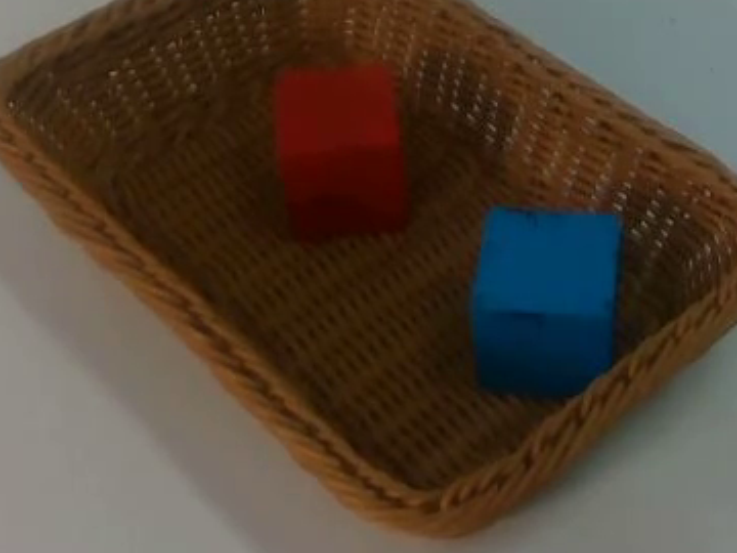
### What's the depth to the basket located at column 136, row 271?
45.1 centimeters

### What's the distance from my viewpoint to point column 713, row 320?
41.7 centimeters

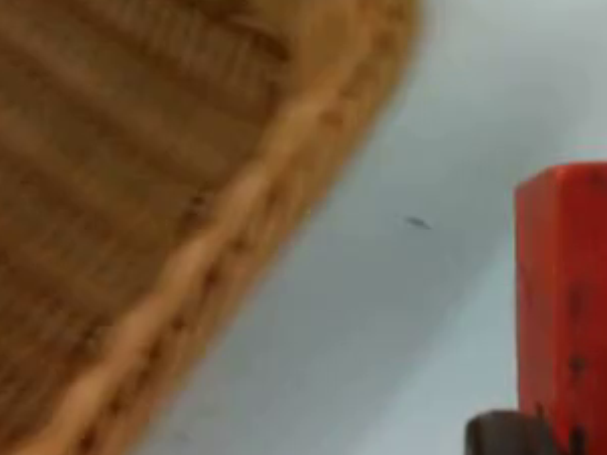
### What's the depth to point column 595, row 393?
10.4 centimeters

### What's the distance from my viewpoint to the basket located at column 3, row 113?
35.2 centimeters

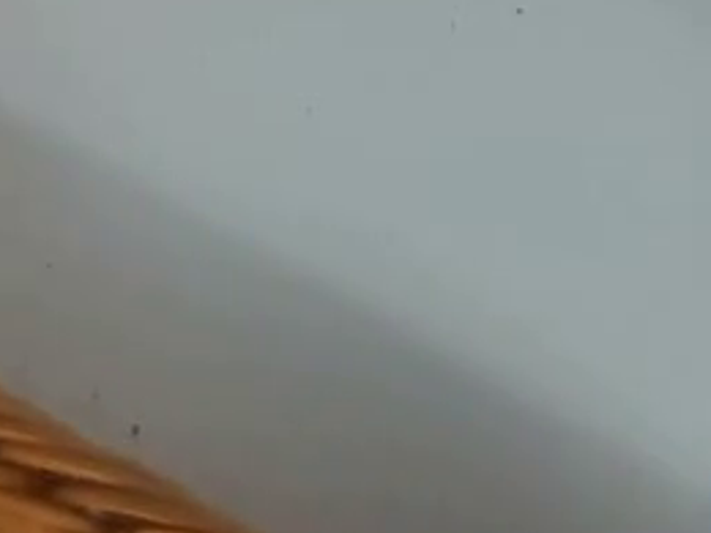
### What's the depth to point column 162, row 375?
31.5 centimeters

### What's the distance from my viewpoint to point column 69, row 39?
33.0 centimeters

